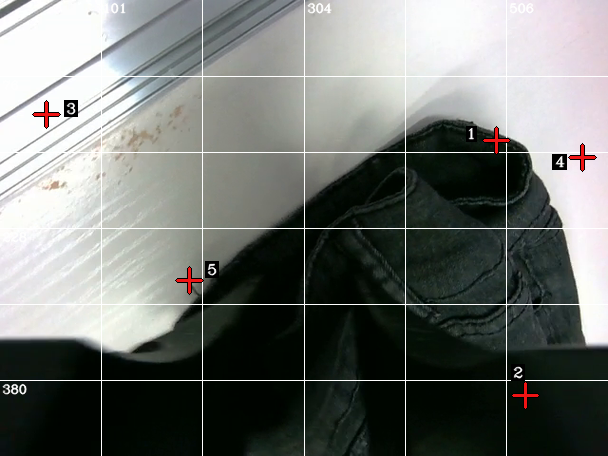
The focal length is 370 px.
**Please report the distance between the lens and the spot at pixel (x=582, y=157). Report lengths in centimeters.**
Approximately 20.0 cm

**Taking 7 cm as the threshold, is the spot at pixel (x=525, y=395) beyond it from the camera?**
No

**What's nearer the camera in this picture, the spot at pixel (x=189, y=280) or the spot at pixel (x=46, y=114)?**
The spot at pixel (x=46, y=114)

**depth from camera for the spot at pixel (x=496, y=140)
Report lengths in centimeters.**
Approximately 14.8 cm

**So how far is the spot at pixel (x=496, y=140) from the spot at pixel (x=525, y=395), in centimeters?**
Approximately 13.7 cm

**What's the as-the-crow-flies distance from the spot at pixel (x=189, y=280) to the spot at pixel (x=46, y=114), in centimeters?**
Approximately 7.0 cm

